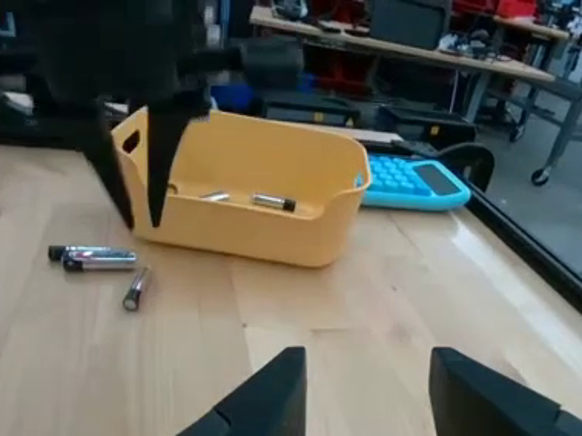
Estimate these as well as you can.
Q1. Quick one: lateral offset from the jaws to the yellow tray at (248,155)? Roughly is fine.
A1. left 9 cm

Q2. Along the gripper's pointing direction, would the yellow tray lie beyond a 30 cm advance? Yes or no?
A2. yes

